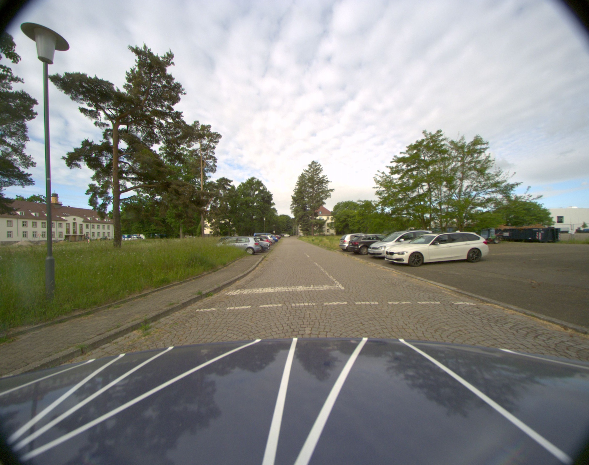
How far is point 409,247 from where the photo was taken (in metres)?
9.72

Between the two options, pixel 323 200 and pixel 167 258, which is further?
pixel 323 200

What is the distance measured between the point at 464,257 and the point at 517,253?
615 cm

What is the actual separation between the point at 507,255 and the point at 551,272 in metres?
5.28

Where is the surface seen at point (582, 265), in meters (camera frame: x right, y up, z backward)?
(11.45, -1.22, -8.25)

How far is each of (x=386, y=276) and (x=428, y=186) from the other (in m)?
15.9

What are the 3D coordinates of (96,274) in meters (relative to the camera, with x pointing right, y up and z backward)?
(-5.23, -1.04, -5.45)

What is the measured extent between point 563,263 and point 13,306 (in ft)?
56.9

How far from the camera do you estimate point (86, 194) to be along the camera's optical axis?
4936 cm

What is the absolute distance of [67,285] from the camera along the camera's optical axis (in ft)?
16.1

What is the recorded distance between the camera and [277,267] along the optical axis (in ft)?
35.4

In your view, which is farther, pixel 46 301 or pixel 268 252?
pixel 268 252

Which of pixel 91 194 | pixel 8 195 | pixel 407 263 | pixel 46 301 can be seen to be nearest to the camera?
pixel 46 301

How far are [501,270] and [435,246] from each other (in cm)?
236

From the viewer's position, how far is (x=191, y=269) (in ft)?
25.6

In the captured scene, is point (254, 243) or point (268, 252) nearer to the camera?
point (254, 243)

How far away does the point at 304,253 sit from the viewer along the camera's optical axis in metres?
17.7

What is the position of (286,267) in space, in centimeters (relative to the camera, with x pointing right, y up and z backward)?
(-48, -168, -1056)

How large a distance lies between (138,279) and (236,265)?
526 centimetres

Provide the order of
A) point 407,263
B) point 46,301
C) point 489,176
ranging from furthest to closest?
point 489,176 > point 407,263 > point 46,301

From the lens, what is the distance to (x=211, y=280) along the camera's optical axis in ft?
25.1

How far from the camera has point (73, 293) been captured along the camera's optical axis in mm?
4450

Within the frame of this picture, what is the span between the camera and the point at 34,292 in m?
4.25
